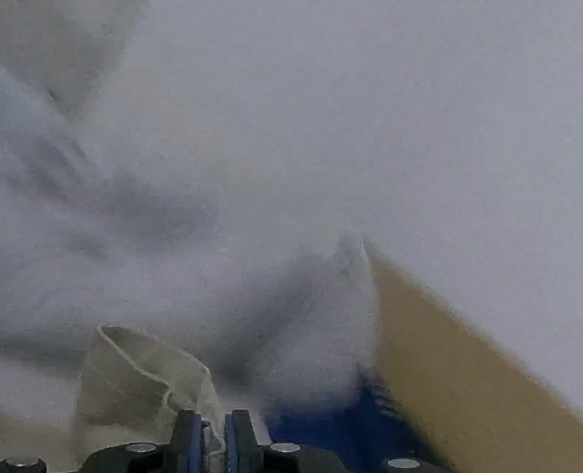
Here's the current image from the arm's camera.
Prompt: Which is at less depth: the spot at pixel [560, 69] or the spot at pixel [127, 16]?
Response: The spot at pixel [127, 16]

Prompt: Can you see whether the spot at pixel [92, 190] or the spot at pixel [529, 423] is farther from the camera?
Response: The spot at pixel [529, 423]

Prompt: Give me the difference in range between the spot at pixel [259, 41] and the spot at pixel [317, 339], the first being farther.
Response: 9.7 inches

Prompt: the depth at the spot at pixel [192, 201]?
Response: 40.4 inches

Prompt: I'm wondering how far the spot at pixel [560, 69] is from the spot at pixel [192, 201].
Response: 50.7 inches

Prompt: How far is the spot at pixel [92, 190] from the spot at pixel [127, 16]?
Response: 19.8 inches

